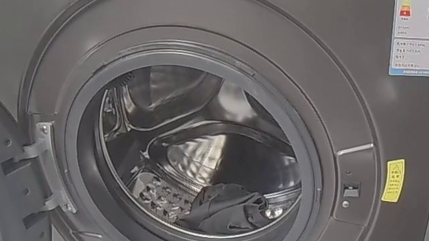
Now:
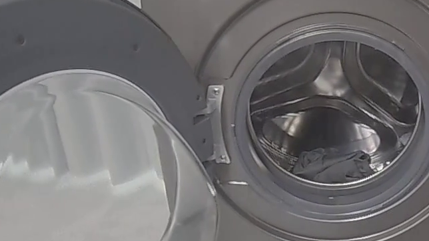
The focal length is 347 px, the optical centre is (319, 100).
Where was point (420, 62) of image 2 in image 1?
[283, 92]
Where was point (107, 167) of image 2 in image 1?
hidden
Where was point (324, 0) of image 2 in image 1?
[143, 11]
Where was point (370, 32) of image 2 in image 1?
[206, 51]
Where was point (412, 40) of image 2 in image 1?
[268, 60]
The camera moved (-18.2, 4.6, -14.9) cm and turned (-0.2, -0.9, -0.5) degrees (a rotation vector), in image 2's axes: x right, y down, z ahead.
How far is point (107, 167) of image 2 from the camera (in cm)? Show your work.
Match in image 1: hidden, so can't triangulate
Depth by eye ≈ 109.7 cm
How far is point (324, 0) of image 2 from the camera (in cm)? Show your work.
Match in image 1: (143, 11)
Lens distortion: too large to triangulate
Depth by eye ≈ 47.8 cm
